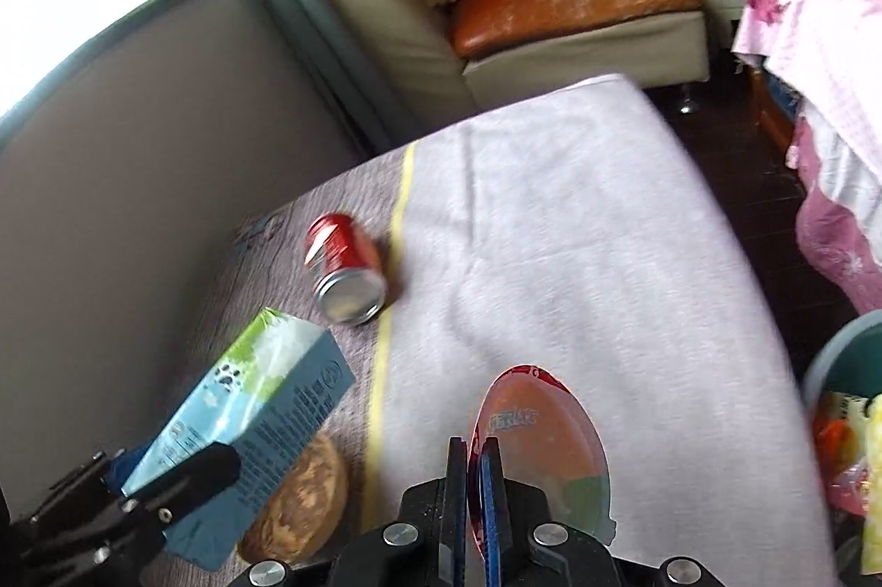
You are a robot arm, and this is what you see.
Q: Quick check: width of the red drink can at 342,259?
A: ~5.3 cm.
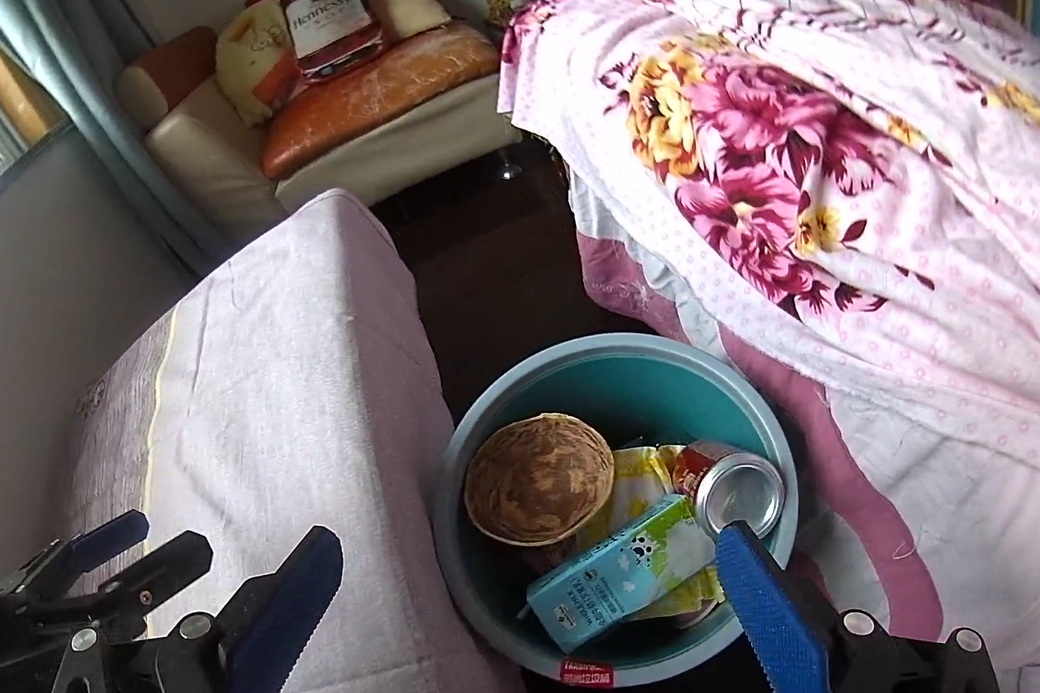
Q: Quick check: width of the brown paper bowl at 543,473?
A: ~10.6 cm.
